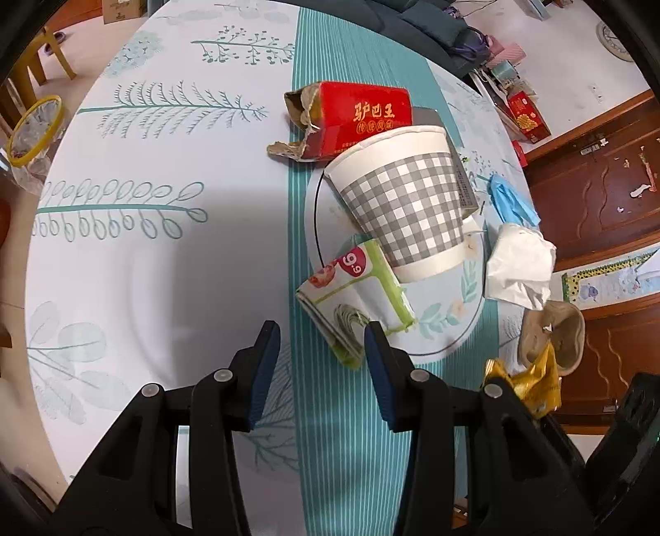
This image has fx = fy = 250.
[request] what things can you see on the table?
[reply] a paper cup, a torn red box, a green and white packet, a plate, a crumpled white tissue, a blue item and a gold wrapper
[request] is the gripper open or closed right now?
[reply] open
[request] What's the camera's distance to the checked paper cup near [404, 205], in millimeters?
[reply] 131 millimeters, roughly.
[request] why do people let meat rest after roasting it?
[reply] resting helps the meat hold on to its juices when it's cut.
[request] depth of the floral plate near [446, 313]
Give it in millimeters.
[reply] 188 millimeters.
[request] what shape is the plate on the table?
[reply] round
